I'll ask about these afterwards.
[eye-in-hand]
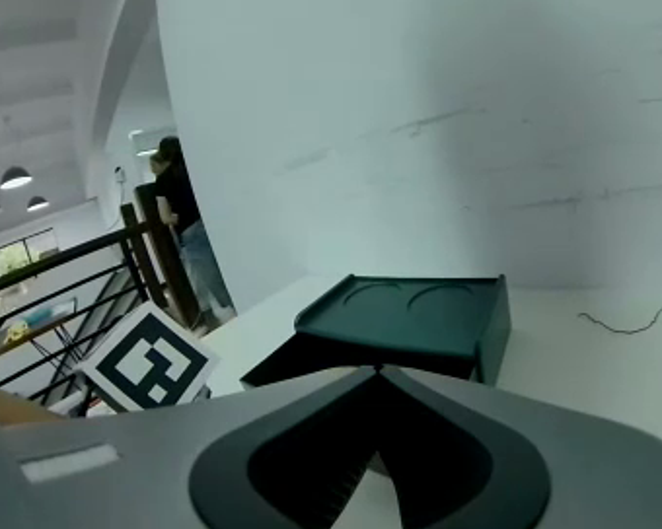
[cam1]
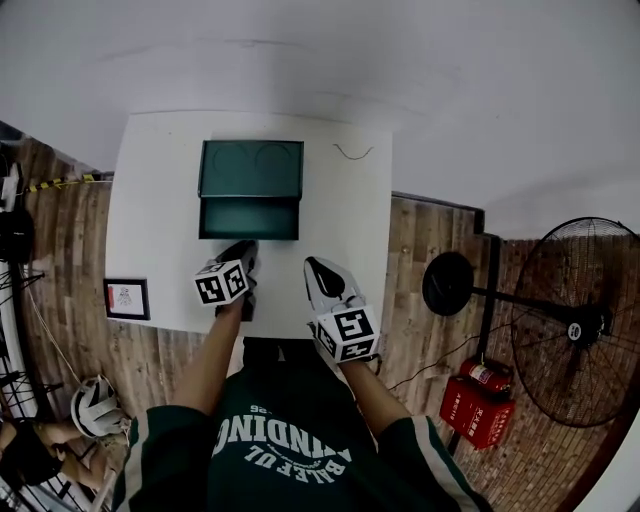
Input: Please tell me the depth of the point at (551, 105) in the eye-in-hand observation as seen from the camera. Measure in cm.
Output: 27.5
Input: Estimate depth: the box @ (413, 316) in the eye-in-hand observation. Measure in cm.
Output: 33.7
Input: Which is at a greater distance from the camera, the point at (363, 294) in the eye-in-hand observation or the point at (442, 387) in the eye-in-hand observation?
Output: point at (363, 294) in the eye-in-hand observation
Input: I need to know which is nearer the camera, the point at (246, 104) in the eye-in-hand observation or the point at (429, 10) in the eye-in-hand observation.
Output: point at (429, 10) in the eye-in-hand observation
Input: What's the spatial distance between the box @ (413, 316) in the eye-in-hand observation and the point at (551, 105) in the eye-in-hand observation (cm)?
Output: 32.6
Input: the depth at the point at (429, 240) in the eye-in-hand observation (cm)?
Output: 49.3
